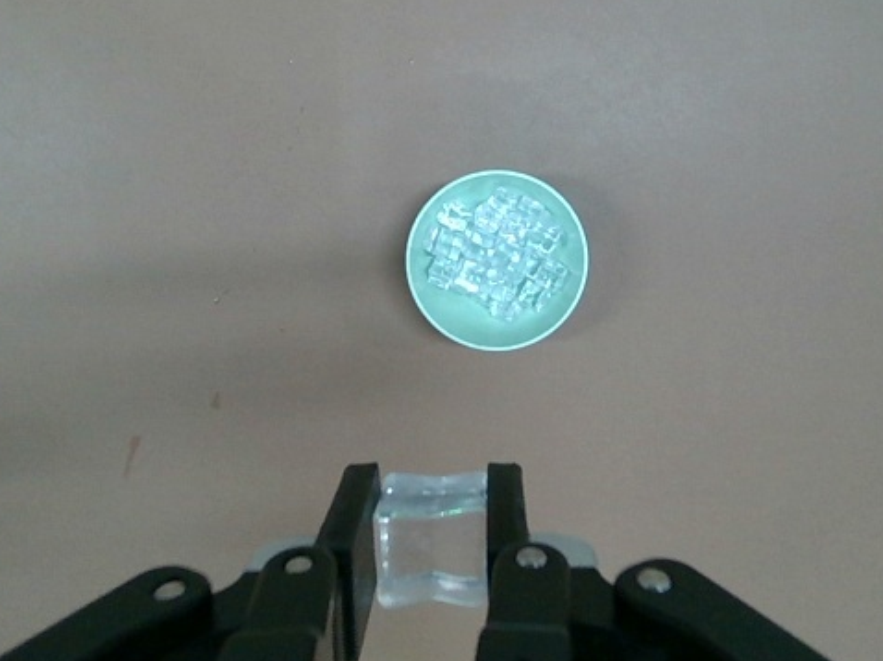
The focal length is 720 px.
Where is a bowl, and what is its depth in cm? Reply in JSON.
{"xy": [422, 264], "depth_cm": 53.8}
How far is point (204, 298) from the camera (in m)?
0.581
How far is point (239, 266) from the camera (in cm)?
57.8
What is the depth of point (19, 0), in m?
0.552
